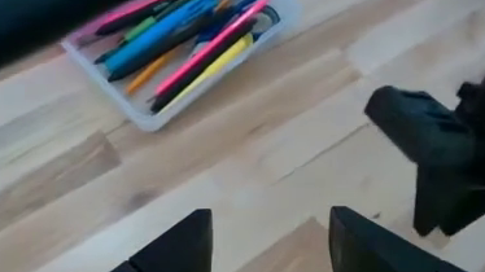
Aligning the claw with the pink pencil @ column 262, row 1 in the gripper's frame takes 1.7 centimeters to the right and 5.7 centimeters up.
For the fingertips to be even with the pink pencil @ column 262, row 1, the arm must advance 36.6 centimeters.
